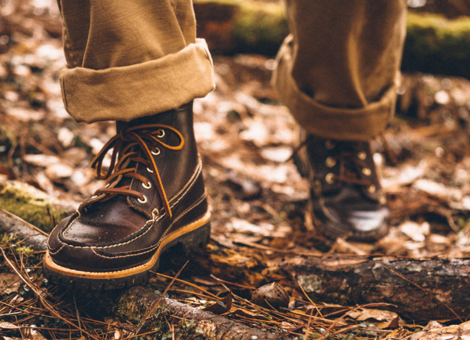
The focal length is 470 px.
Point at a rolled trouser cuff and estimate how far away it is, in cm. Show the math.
Pixel: (137, 85)
Edges: (64, 101), (212, 70)
Size in pixels = √((212 − 64)² + (101 − 70)²) = 151 px
True size ≈ 18.9 cm
Depth = focal length × true size ÷ size in pixels = 470 × 18.9 ÷ 151 = 58.8 cm
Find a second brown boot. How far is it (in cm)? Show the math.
Pixel: (344, 189)
Edges: (320, 137), (367, 240)
Size in pixels = √((367 − 320)² + (240 − 137)²) = 113 px
True size ≈ 20.5 cm
Depth = focal length × true size ÷ size in pixels = 470 × 20.5 ÷ 113 = 85.3 cm
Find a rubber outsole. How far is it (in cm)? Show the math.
Pixel: (137, 273)
Edges: (49, 282), (209, 235)
Size in pixels = √((209 − 49)² + (282 − 235)²) = 167 px
True size ≈ 20.0 cm
Depth = focal length × true size ÷ size in pixels = 470 × 20.0 ÷ 167 = 56.3 cm
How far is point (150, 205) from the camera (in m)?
0.603
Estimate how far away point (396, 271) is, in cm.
61.3
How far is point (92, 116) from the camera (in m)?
0.575
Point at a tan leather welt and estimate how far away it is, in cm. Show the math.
Pixel: (133, 269)
Edges: (48, 267), (209, 220)
Size in pixels = √((209 − 48)² + (267 − 220)²) = 168 px
True size ≈ 20.3 cm
Depth = focal length × true size ÷ size in pixels = 470 × 20.3 ÷ 168 = 56.8 cm
